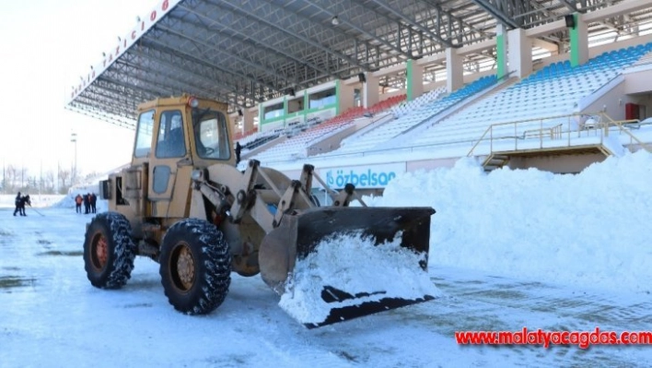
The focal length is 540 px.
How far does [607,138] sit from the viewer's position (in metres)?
11.8

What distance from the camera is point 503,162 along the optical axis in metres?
13.6

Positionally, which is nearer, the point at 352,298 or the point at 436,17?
the point at 352,298

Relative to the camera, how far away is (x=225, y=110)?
23.9ft

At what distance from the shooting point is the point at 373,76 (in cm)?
3491

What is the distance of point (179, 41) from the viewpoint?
34531 millimetres

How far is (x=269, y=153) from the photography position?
32.8m

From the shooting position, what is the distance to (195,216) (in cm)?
655

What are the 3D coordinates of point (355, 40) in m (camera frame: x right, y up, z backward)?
(1.79, 8.60, -32.16)

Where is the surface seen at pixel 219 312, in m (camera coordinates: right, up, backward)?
(-1.19, -1.44, -6.03)

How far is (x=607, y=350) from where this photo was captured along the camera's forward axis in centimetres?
464

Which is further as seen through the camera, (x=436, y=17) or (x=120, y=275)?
(x=436, y=17)

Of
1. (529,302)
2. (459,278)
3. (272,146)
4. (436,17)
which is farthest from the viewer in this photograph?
(272,146)

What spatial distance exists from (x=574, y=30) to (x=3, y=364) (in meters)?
24.9

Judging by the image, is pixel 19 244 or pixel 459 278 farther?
pixel 19 244

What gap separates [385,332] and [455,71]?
25.9 m

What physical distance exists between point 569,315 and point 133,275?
21.1ft

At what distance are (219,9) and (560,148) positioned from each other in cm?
2133

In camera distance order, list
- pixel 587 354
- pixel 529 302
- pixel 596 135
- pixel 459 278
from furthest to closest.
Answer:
pixel 596 135 > pixel 459 278 > pixel 529 302 > pixel 587 354

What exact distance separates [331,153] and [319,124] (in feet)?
39.5

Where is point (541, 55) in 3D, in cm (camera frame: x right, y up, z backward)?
(1291, 768, -3225)

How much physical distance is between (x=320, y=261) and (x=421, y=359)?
140 centimetres

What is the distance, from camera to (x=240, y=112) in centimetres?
4931
